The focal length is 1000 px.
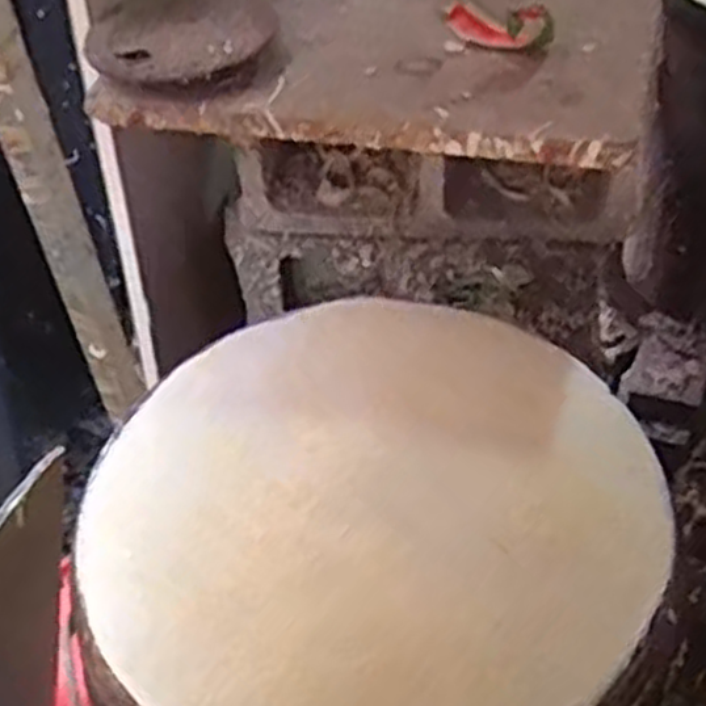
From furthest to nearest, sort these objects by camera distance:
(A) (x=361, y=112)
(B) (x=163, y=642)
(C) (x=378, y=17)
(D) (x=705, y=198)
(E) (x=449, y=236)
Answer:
1. (D) (x=705, y=198)
2. (E) (x=449, y=236)
3. (C) (x=378, y=17)
4. (A) (x=361, y=112)
5. (B) (x=163, y=642)

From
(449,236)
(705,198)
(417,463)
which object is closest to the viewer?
(417,463)

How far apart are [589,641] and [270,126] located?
440mm

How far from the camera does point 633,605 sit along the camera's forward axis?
590mm

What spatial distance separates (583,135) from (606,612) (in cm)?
33.5

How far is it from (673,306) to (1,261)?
1.045m

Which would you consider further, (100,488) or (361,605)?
(100,488)

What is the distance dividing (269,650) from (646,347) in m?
1.021

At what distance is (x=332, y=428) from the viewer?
0.683 m

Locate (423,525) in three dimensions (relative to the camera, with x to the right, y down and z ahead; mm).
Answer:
(44, 108, 619)

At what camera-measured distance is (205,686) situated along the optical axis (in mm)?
562

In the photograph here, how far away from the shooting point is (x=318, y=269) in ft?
3.797

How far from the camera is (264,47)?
81.9 centimetres

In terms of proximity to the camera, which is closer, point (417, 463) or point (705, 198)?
point (417, 463)

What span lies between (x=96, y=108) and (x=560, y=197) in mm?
432

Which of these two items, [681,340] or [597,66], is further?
[681,340]

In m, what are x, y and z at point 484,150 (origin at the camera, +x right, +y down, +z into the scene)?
(0.095, -0.145, 0.734)

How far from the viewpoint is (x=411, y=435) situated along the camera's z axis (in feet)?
2.183

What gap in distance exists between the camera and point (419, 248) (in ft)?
3.303

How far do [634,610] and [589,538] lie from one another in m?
0.053

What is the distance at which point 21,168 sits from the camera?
43.41 inches

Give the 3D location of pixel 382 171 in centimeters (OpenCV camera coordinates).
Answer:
(2.9, -17.6, 99.7)

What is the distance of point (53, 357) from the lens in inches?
71.02
